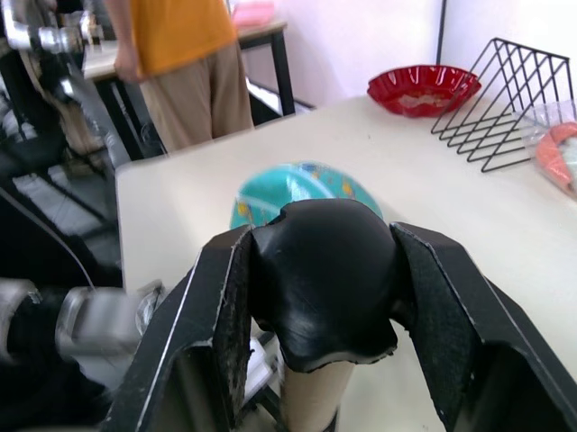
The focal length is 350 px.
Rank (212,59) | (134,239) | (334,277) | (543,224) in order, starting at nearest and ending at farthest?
1. (334,277)
2. (543,224)
3. (134,239)
4. (212,59)

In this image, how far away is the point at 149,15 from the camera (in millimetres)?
841

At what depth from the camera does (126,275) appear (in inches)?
19.53

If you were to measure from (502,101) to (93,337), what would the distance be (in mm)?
797

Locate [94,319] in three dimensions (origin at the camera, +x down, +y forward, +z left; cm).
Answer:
(10.0, 32.6, 18.1)

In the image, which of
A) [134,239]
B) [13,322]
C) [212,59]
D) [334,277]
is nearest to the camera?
[334,277]

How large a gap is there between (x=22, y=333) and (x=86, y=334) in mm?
61

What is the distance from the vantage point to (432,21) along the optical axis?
2.918 feet

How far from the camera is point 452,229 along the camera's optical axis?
1.550ft

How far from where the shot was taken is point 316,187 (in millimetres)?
322

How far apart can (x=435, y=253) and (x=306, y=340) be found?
33 millimetres

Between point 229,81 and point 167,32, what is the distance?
0.19 meters

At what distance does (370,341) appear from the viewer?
0.08 metres

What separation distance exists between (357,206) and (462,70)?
80.1 centimetres

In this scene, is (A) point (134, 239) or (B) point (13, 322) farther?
(A) point (134, 239)

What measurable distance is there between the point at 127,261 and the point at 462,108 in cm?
69.0

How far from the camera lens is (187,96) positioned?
2.985ft

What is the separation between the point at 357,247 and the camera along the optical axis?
0.272ft

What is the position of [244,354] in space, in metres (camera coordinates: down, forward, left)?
(0.031, 0.077, 0.009)

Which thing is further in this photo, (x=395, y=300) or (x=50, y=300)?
(x=50, y=300)

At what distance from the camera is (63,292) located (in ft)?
1.12

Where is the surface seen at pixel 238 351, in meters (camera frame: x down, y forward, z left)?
(0.028, 0.072, 0.010)

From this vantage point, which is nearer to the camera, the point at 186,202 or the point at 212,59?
the point at 186,202
